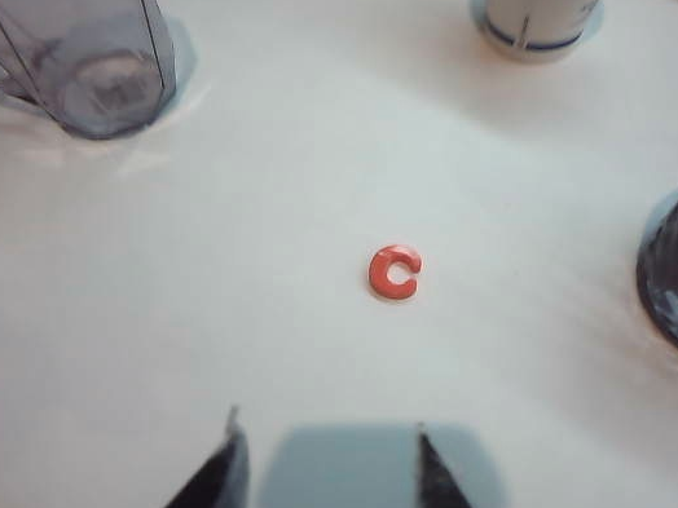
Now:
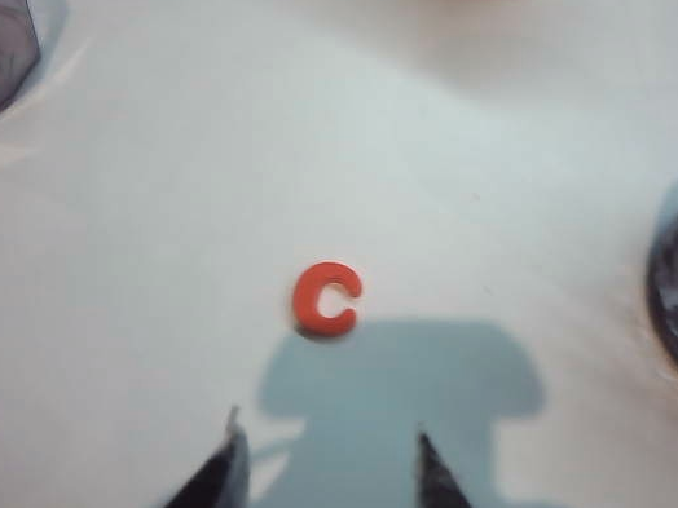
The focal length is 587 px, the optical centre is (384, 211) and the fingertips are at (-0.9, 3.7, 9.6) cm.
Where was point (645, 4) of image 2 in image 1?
[637, 76]
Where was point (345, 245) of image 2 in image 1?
[408, 231]
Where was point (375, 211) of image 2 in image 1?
[431, 211]
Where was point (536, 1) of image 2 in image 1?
[555, 70]
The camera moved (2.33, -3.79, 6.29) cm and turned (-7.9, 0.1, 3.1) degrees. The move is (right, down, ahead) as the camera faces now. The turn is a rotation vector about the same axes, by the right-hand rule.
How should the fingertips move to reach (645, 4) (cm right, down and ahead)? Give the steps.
In image 1: (637, 76)
Lens distortion: small
With the camera's turn undone = (637, 76) rotated by (7.9, -0.1, -3.1) degrees = (637, -27)
Shift in y = -27 - 4 = -31 px
Pixels from centre = -27 - 211 = -238 px
Depth = (focal length * move down - pixels from centre * move ahead) / shift = (587 * (-3.79) - (-238) * 6.29) / (-31) = (-2224.73 - (-1497.02)) / (-31) = -727.71 / (-31) = 23.5 cm
Right of the camera = (x - centre x) * depth / focal length = (645 - 384) * 23.5 / 587 = 10.4 cm
Down from the camera = (y - centre y) * depth / focal length = (4 - 211) * 23.5 / 587 = -8.3 cm
Offset = (right, down, depth) - fingertips = (10.4, -8.3, 23.5) - (-0.9, 3.7, 9.6) = (11.3, -12.0, 13.9) cm
Between the fingers? no
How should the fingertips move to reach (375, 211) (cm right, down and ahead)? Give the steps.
In image 1: (431, 211)
Lens distortion: small
With the camera's turn undone = (431, 211) rotated by (7.9, -0.1, -3.1) degrees = (428, 127)
Shift in y = 127 - 211 = -84 px
Pixels from centre = 127 - 211 = -84 px
Depth = (focal length * move down - pixels from centre * move ahead) / shift = (587 * (-3.79) - (-84) * 6.29) / (-84) = (-2224.73 - (-528.36)) / (-84) = -1696.37 / (-84) = 20.2 cm
Right of the camera = (x - centre x) * depth / focal length = (375 - 384) * 20.2 / 587 = -0.3 cm
Down from the camera = (y - centre y) * depth / focal length = (211 - 211) * 20.2 / 587 = 0.0 cm
Offset = (right, down, depth) - fingertips = (-0.3, 0.0, 20.2) - (-0.9, 3.7, 9.6) = (0.6, -3.7, 10.6) cm
Between the fingers? no
